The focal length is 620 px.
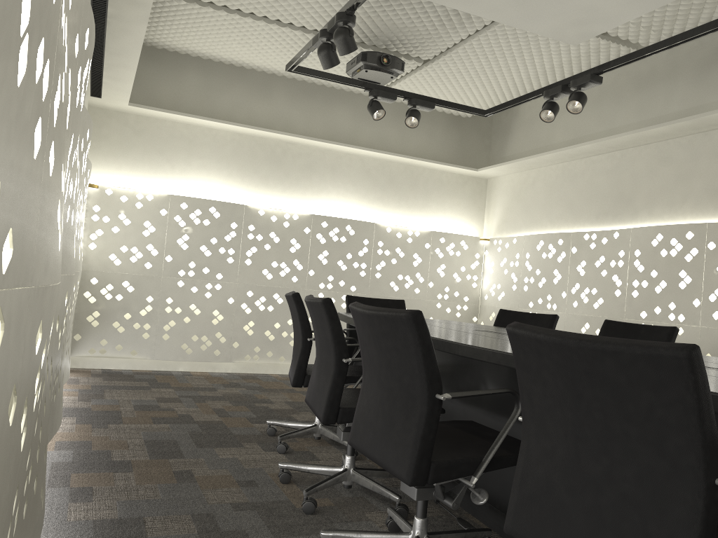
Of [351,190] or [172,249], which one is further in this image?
[351,190]

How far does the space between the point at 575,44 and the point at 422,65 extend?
1.65 metres

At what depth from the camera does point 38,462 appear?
1.43m

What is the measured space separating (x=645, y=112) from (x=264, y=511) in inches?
154

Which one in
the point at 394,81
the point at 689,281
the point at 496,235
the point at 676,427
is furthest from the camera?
the point at 496,235

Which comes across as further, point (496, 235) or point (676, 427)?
point (496, 235)

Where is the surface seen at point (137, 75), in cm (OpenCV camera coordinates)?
(-175, -154, 493)

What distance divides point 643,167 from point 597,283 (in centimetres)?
90

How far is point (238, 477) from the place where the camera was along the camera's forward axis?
8.19 feet

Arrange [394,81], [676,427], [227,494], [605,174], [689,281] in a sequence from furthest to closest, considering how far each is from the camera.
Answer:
[394,81] > [605,174] > [689,281] > [227,494] > [676,427]

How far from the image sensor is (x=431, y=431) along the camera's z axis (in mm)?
1588

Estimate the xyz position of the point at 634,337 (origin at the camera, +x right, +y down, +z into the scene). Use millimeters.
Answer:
(1380, 343, 3117)

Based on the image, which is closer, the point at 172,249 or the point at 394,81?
the point at 172,249

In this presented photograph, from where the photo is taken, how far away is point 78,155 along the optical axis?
221 centimetres

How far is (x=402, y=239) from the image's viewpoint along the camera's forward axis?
573 cm

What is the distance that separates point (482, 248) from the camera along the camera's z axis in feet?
19.9

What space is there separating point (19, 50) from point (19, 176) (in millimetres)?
166

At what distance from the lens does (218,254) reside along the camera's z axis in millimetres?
5055

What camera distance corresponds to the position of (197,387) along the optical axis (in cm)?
440

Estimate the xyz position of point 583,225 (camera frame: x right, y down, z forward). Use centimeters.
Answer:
(180, -34, 497)

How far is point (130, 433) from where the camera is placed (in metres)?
3.00

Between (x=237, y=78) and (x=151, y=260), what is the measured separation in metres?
1.70

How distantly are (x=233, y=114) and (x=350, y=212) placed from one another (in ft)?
4.35
